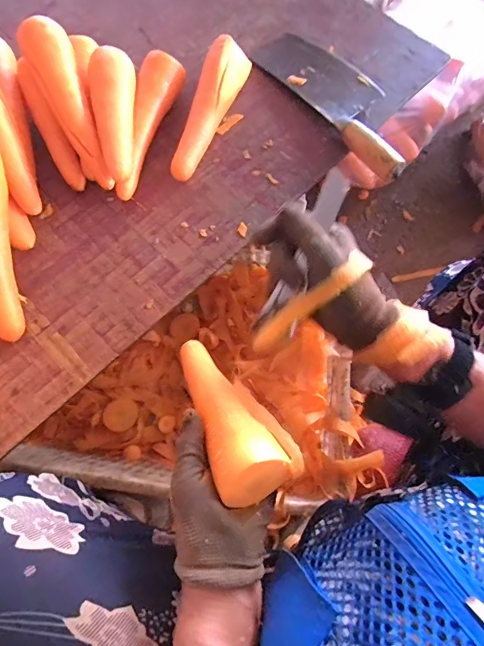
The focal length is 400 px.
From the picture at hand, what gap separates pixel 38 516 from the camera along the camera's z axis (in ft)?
1.04

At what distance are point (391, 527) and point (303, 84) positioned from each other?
0.51 metres

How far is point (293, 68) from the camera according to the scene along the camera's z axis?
0.53 m

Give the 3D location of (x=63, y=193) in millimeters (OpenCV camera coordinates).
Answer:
(-221, -160, 489)

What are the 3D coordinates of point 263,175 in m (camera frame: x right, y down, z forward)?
(0.027, -0.180, 0.485)

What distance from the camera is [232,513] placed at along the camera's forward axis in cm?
31.8

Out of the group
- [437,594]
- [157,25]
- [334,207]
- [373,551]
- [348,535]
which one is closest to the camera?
[437,594]

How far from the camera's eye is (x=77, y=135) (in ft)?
1.46

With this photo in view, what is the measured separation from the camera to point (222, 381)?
396mm

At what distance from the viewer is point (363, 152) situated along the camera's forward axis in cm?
46.8

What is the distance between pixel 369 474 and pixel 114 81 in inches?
21.58

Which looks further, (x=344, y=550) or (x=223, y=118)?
(x=223, y=118)

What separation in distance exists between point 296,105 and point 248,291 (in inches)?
10.78

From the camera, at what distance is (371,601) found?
0.25 metres

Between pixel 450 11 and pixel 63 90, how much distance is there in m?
0.77

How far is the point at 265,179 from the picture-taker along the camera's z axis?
1.589 ft

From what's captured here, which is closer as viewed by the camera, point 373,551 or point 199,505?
point 373,551

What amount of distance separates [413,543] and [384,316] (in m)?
0.17

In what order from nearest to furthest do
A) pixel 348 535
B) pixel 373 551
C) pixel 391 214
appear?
pixel 373 551
pixel 348 535
pixel 391 214

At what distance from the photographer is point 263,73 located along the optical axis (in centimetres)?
52.6

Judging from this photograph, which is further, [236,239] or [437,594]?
[236,239]

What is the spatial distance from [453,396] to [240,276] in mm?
396

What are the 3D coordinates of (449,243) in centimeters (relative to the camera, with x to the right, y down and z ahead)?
(44.0, -17.0, 83.8)
